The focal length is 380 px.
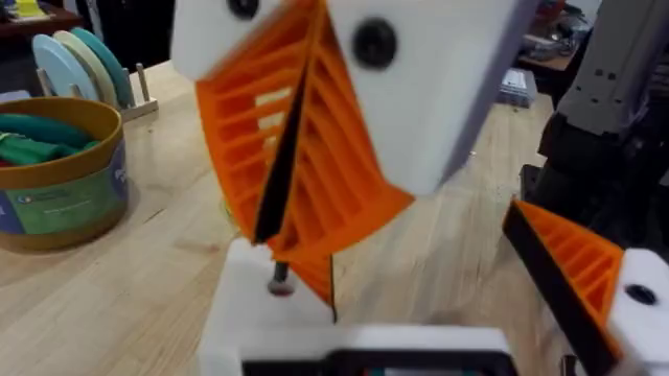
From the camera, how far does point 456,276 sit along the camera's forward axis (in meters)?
0.382

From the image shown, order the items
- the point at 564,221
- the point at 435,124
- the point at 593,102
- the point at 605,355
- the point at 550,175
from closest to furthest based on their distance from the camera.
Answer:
the point at 435,124 → the point at 605,355 → the point at 564,221 → the point at 593,102 → the point at 550,175

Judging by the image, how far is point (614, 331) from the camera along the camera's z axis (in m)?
0.156

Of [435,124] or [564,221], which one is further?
[564,221]

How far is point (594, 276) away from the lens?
18.1 centimetres

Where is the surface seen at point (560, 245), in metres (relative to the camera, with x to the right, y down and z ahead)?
(0.115, 0.027, 0.191)

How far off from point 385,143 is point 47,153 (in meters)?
0.333

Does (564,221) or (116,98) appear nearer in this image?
(564,221)

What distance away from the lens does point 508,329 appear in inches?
13.26

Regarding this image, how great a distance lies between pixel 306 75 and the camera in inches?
4.64

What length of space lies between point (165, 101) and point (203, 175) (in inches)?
9.13

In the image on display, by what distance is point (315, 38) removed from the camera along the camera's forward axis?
10.8 cm

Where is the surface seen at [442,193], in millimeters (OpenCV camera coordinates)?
(145, 3, 498)

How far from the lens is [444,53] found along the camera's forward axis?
0.278 ft

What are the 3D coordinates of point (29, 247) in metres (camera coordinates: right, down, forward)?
(-0.271, 0.050, 0.342)

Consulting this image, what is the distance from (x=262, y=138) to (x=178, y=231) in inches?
11.53

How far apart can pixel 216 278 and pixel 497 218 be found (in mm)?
333

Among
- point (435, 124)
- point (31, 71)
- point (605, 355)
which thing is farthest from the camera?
point (31, 71)

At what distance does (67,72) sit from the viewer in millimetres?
481

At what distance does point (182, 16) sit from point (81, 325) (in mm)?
279

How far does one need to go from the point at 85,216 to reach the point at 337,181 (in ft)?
1.048

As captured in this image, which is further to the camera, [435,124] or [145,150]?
[145,150]

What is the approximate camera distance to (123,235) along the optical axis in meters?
0.379
